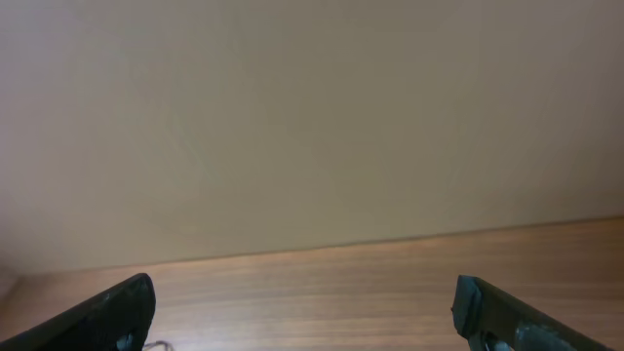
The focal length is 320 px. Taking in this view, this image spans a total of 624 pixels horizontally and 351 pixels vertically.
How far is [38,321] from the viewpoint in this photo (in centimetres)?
67.7

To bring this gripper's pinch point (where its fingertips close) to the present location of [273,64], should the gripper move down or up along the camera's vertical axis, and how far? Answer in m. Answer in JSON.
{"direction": "up", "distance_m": 0.164}

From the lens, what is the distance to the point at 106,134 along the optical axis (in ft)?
1.53

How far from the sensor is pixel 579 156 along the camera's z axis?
42.1 cm

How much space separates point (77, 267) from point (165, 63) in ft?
2.11

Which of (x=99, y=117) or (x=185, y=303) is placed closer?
(x=99, y=117)

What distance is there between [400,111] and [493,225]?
0.943 feet

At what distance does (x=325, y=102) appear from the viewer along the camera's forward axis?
399mm

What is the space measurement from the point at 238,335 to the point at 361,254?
249mm

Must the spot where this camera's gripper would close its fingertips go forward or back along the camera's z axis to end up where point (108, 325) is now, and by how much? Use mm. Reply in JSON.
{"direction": "back", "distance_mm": 22}

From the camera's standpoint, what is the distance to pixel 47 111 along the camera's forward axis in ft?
1.47

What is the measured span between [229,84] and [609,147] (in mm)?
497

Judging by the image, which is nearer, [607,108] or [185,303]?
[607,108]

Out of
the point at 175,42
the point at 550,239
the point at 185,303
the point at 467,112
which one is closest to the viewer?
the point at 175,42

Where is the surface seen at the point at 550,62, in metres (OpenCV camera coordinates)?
(0.264, -0.122, 0.342)

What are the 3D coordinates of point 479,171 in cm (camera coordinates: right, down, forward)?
(24.4, -0.5, 45.2)

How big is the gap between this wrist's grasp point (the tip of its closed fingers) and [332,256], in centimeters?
50.7

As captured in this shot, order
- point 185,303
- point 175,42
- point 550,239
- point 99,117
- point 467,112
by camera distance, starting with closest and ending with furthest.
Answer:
point 175,42, point 467,112, point 99,117, point 550,239, point 185,303

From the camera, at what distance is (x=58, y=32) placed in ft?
1.21

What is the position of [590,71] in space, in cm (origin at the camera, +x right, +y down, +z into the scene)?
(31.0, -11.3, 34.5)

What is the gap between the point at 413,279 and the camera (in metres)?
0.51

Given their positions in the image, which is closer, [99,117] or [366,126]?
[366,126]

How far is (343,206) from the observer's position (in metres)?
0.53

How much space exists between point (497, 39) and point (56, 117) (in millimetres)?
583

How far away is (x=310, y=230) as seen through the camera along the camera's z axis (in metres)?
0.58

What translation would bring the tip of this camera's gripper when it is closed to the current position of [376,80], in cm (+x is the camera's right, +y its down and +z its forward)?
(8.0, -14.6, 27.8)

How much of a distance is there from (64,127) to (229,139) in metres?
0.25
